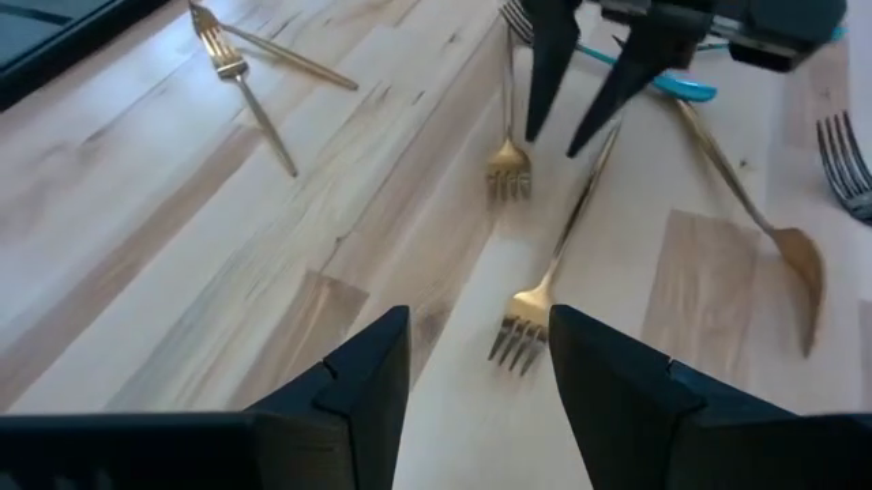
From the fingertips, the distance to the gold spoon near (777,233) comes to 21.4 centimeters.
